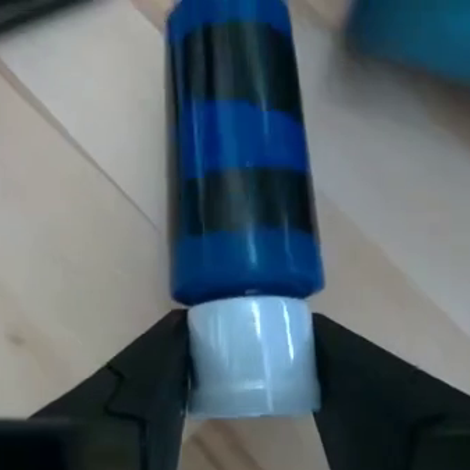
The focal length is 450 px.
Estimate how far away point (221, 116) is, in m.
0.099
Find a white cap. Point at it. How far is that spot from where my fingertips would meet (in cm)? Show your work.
Where the fingertips would meet: pixel (248, 329), depth ≈ 10.9 cm
White cap: pixel (255, 380), depth ≈ 8.7 cm
Forward = object depth - fingertip depth = 8.7 - 10.9 = -2.2 cm
Right of the fingertips ≈ -0.1 cm
Down from the fingertips ≈ 0.6 cm
Total distance = √(forward² + right² + down²) = √((-2.2)² + (-0.1)² + 0.6²) = 2.3 cm
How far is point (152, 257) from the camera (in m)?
0.129
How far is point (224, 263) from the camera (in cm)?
9.2
